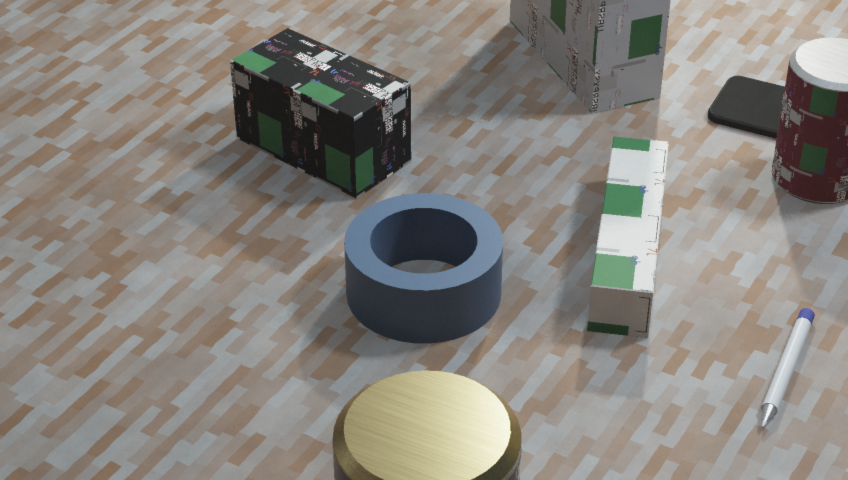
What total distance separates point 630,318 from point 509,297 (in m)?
0.094

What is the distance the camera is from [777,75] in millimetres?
1379

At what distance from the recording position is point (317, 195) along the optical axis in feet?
4.069

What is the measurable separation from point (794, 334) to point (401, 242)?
288mm

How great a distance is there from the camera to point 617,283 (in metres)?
1.087

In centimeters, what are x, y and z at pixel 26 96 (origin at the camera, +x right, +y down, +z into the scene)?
(-34.0, -12.3, 135.5)

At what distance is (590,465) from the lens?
100.9cm

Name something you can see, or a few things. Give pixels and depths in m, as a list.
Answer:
- pen (787, 364): 1.068 m

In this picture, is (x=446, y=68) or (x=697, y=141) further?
(x=446, y=68)

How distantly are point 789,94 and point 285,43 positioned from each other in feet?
1.308

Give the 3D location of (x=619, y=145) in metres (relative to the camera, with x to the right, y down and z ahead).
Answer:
(0.151, -0.073, 1.220)

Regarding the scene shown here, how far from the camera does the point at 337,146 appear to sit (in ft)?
4.000

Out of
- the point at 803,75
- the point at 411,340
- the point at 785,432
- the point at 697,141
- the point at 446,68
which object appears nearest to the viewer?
the point at 785,432

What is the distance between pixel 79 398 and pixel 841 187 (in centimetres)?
59.1

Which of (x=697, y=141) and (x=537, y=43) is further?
(x=537, y=43)

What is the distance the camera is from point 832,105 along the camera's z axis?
3.843ft

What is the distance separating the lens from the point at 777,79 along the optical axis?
4.509 ft

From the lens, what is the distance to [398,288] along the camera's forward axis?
1.074 metres
